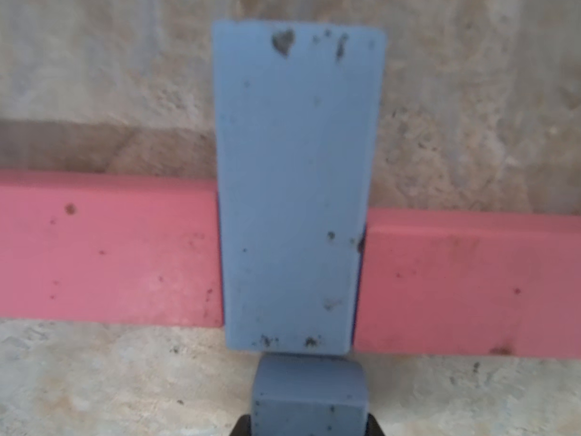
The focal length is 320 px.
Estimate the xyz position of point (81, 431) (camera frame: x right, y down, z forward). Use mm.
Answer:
(-67, 64, 101)

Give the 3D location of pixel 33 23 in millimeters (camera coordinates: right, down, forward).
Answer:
(-51, -36, 69)

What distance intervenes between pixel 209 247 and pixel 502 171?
0.220ft

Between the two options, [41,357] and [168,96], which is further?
[41,357]

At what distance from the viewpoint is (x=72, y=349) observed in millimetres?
92

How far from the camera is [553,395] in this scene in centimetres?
8.9

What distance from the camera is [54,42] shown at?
0.070 meters

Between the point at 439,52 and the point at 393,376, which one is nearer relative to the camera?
the point at 439,52

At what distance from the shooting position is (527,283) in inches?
2.52

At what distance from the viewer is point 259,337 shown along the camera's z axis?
0.070 m

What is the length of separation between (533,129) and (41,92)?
106 mm

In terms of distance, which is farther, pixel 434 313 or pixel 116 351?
pixel 116 351

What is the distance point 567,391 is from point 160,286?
11.7 centimetres

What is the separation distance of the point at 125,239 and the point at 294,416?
0.173ft

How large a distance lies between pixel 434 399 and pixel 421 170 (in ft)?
0.214

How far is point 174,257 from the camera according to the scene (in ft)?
0.216

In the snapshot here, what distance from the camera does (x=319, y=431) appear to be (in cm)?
7.3

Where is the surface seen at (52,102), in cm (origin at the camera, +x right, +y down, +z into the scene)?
(-5.1, -2.3, 7.3)

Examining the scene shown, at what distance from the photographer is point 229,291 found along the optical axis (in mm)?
67

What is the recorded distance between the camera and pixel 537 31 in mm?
64

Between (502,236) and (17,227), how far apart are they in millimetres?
97
